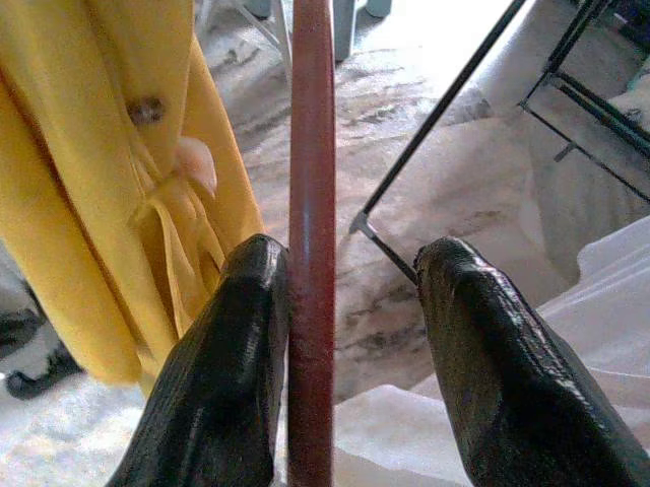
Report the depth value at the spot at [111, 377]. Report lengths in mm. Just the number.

170

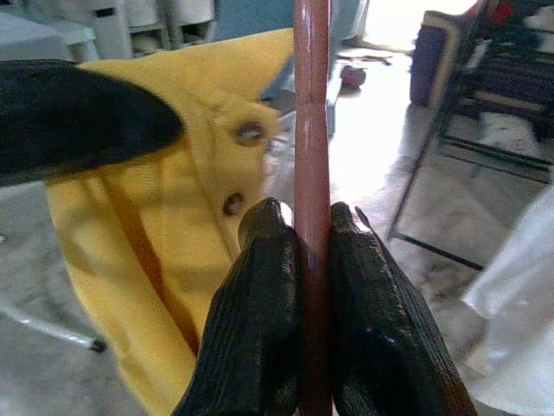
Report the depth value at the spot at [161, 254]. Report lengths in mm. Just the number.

122

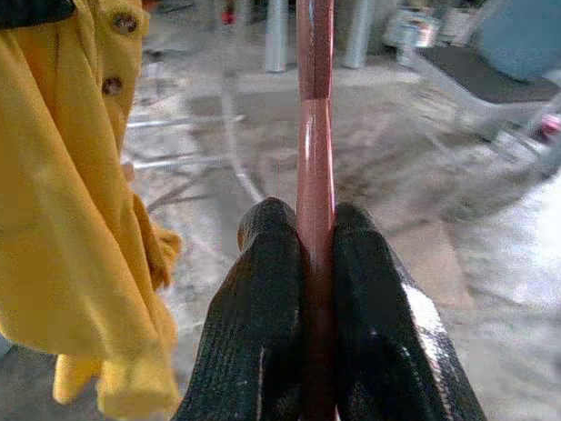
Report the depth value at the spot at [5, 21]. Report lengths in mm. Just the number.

164

